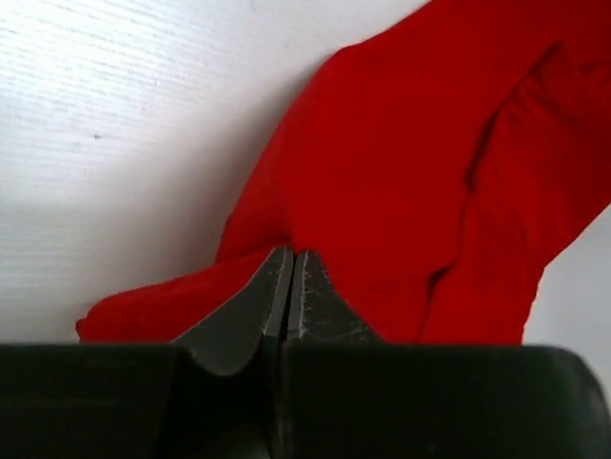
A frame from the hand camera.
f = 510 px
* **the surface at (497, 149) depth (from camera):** 34.8 cm
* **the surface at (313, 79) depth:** 28.0 cm
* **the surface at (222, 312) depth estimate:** 9.7 cm
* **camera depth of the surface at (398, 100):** 31.0 cm
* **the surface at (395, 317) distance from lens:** 32.4 cm
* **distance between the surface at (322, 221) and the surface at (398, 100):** 9.3 cm
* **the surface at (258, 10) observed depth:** 26.8 cm
